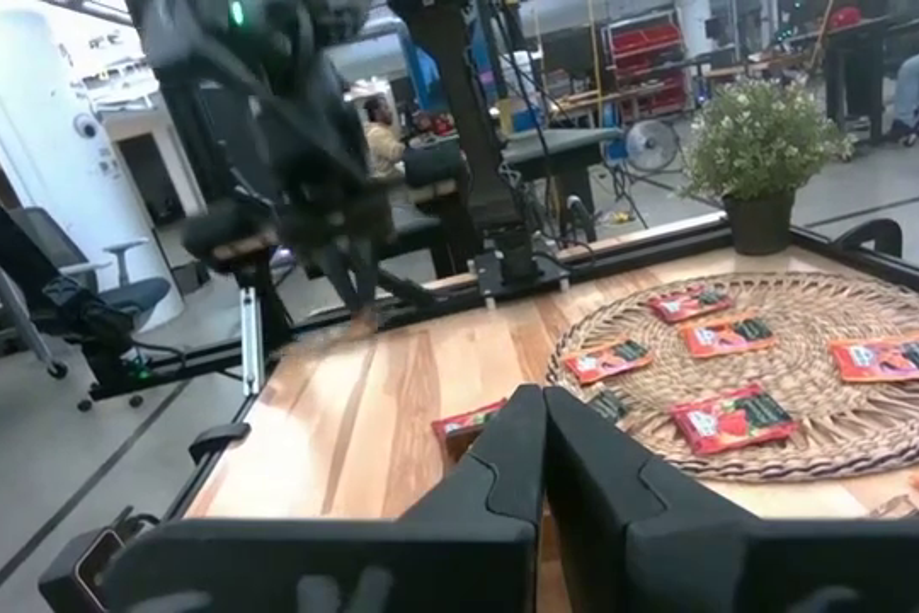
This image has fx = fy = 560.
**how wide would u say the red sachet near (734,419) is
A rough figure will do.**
Approx. 76 millimetres

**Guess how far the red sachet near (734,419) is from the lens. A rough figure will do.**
Approx. 410 millimetres

